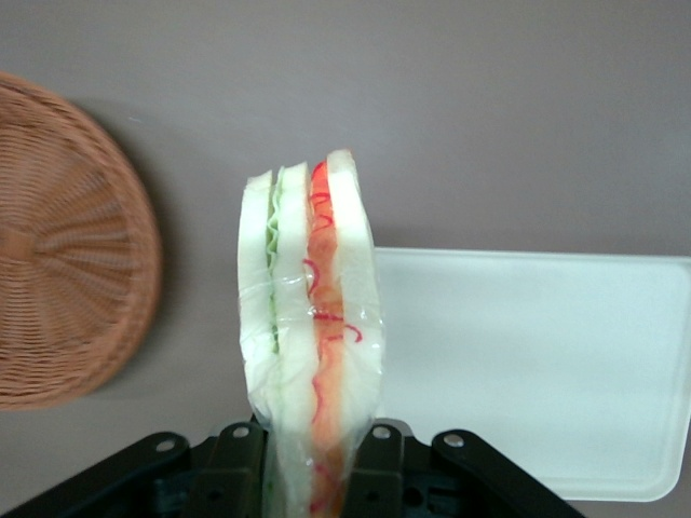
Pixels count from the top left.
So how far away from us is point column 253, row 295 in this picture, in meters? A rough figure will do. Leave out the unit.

0.15

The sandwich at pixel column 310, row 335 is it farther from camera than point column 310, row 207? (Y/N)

N

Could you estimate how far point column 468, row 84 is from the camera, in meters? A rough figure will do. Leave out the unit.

0.38

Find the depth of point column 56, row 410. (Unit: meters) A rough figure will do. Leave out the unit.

0.44

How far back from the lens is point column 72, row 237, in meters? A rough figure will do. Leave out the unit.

0.39

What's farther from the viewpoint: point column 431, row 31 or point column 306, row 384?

point column 431, row 31

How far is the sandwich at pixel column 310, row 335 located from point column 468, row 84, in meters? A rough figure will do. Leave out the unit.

0.33

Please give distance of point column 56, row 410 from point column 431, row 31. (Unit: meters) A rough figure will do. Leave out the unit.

0.53

